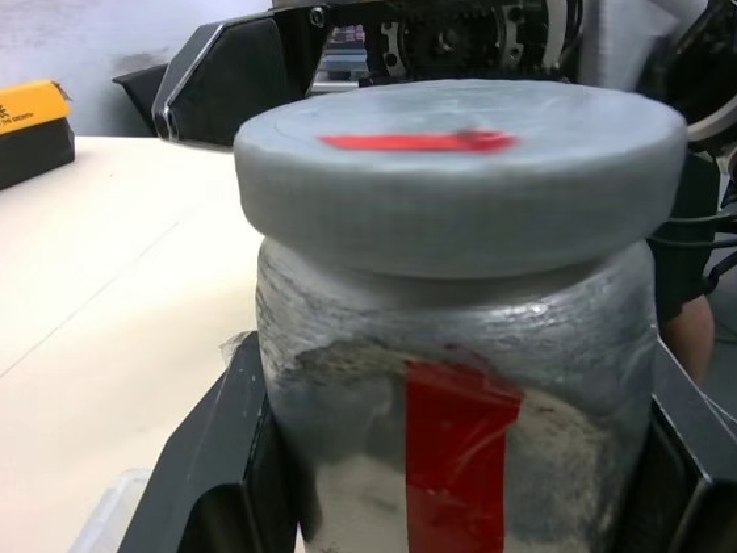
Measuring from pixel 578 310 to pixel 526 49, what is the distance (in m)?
0.116

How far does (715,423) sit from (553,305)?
0.026 metres

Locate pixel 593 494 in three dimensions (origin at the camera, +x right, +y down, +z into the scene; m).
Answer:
(0.027, 0.026, 0.061)

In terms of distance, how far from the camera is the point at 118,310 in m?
0.398

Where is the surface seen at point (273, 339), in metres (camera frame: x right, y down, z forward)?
(-0.011, 0.008, 0.062)

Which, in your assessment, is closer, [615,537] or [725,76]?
[615,537]

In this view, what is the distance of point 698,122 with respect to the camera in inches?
9.66

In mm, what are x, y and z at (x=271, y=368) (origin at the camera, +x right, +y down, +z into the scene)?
(-12, 11, 64)

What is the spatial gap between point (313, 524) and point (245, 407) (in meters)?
0.020

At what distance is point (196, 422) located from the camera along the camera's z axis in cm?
6.5

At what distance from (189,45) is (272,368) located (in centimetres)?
8.6

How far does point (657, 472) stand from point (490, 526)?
21mm

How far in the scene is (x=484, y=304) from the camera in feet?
0.177

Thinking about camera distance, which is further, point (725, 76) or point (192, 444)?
point (725, 76)

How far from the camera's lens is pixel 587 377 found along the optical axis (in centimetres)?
5.6

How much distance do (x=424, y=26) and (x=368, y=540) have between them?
127 mm

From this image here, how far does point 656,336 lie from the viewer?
62 millimetres

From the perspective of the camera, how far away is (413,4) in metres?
0.136

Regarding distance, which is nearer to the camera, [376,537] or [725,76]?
[376,537]

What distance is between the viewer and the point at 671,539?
58mm

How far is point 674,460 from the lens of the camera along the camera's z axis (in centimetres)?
5.8
